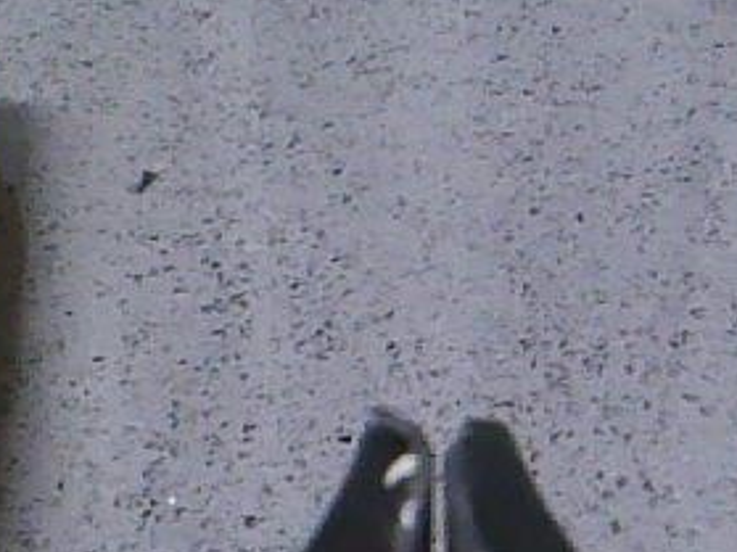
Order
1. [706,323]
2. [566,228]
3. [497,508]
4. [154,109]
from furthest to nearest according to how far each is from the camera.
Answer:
[154,109] → [566,228] → [706,323] → [497,508]

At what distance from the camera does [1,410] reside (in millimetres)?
287

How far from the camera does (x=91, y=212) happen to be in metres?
0.329

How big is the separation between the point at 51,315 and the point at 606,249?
132 mm

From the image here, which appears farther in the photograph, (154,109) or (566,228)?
(154,109)

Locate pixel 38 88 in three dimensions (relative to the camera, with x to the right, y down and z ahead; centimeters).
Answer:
(-9.2, -5.3, 36.5)

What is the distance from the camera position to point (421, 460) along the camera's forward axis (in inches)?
4.18

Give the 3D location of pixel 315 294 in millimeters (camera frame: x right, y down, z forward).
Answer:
(-12, 4, 306)

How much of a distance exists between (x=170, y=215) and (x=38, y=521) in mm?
88

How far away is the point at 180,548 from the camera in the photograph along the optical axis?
10.32 inches

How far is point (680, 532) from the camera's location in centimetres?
25.9

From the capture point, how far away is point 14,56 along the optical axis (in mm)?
376

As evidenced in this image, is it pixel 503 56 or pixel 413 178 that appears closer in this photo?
pixel 413 178

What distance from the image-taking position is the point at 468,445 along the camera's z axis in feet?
0.356

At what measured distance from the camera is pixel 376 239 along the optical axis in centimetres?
31.8

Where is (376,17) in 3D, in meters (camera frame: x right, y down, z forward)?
(0.002, -0.078, 0.384)

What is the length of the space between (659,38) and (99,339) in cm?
18.3

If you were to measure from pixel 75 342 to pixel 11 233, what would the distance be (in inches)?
1.64

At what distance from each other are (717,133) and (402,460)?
259 millimetres

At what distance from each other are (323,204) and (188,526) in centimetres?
9.5

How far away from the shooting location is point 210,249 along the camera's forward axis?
318mm

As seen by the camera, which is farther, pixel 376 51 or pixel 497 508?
pixel 376 51

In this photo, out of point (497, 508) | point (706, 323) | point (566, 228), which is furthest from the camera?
point (566, 228)
